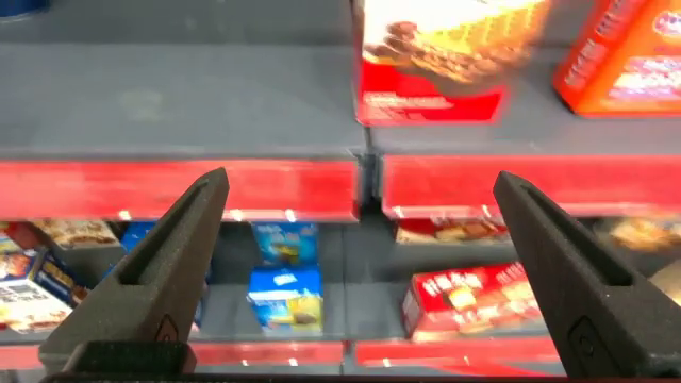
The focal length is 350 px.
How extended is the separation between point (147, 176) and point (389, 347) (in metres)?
0.46

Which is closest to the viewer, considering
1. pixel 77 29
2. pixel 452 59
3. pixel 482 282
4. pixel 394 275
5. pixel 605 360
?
pixel 605 360

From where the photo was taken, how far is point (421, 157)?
225 mm

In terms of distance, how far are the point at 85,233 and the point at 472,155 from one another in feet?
1.98

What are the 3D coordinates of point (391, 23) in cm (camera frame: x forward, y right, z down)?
(19.3, 2.9, -9.3)

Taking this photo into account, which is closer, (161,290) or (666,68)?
(161,290)

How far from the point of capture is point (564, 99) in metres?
0.26

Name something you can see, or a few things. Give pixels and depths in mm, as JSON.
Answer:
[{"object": "orange box", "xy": [628, 53], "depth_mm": 217}, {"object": "red-and-white box", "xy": [447, 53], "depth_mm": 206}]

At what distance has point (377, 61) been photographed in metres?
0.21

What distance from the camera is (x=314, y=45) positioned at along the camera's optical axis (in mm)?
310

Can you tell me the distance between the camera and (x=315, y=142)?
0.23m

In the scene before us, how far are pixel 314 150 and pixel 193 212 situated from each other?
0.14 metres

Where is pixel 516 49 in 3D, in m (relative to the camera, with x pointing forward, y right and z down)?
(0.205, 0.105, -0.084)

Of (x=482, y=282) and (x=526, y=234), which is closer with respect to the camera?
(x=526, y=234)

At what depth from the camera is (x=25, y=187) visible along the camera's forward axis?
228mm

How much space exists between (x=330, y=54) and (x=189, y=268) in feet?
0.83

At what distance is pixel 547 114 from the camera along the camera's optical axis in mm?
254

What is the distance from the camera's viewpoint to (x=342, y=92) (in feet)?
0.88
